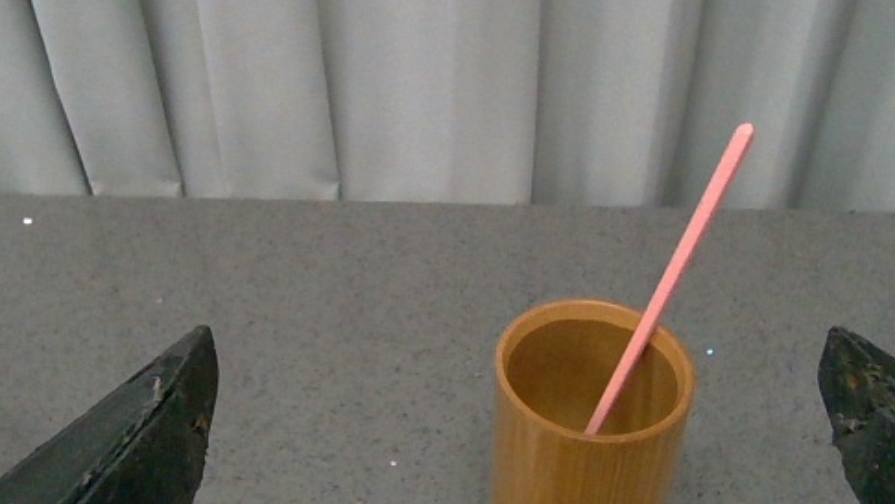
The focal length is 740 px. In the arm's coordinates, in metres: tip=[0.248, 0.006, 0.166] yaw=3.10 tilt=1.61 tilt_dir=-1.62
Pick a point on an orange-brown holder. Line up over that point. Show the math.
Orange-brown holder: at (589, 451)
Where the gripper would land: below the image
Error right in the image ≈ 0.043 m
Error up in the image ≈ 0.122 m
Image right, in the arm's axes = (cos(yaw), sin(yaw)) = (cos(3.10), sin(3.10)) = (-0.999, 0.042)
Image up, in the arm's axes = (-sin(yaw), cos(yaw)) = (-0.042, -0.999)
Move = error right * image right + error up * image up = 0.043 * (-0.999, 0.042) + 0.122 * (-0.042, -0.999) = (-0.048, -0.120) m
Goal = tip + move = (0.248, 0.006) + (-0.048, -0.120) = (0.200, -0.114) m
Distance to move = sqrt((-0.048)^2 + (-0.120)^2) = 0.129 m
Lined up before the move (within 0.02 m)? 0.129 >= 0.02, so no
